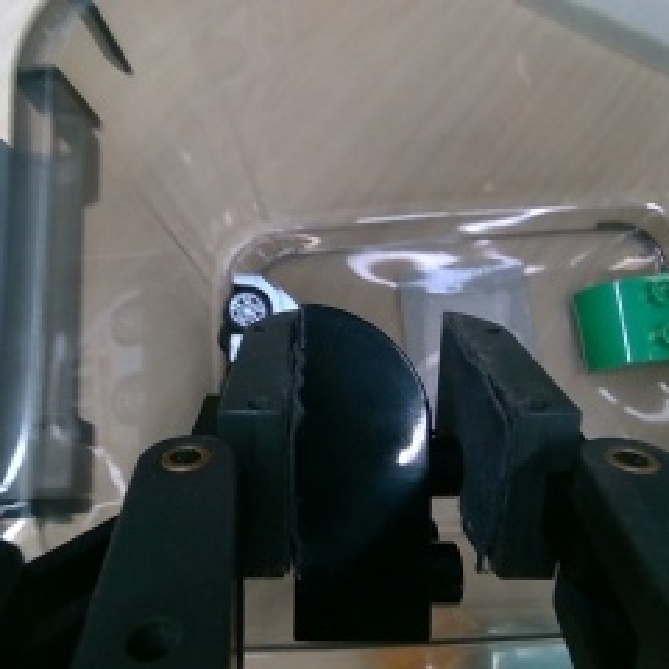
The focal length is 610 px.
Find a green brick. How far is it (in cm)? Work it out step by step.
Location: (656, 319)
Edges: (648, 277), (658, 360)
Apparent span = sqrt((658 - 648)**2 + (360 - 277)**2) = 84 px
Real span ~ 3.1 cm
Depth = focal length * real span / apparent span = 610 * 3.1 / 84 = 22.5 cm
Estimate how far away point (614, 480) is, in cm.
6.7
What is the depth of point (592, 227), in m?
0.25
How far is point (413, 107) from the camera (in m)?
0.27
